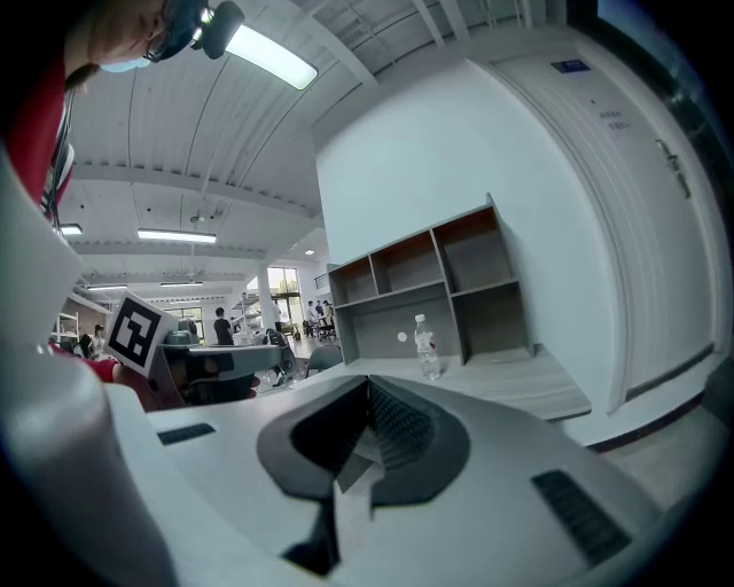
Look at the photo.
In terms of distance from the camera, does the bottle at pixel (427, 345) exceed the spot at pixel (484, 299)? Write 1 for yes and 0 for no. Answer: 0
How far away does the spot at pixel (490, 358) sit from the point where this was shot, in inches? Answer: 22.2 inches
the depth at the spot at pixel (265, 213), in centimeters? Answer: 245.1 centimeters
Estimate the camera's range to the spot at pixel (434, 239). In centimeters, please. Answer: 61.9 centimeters
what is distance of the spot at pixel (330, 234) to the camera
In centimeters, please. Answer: 112.5 centimeters
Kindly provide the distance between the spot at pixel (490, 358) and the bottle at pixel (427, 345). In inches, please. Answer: 11.5 inches
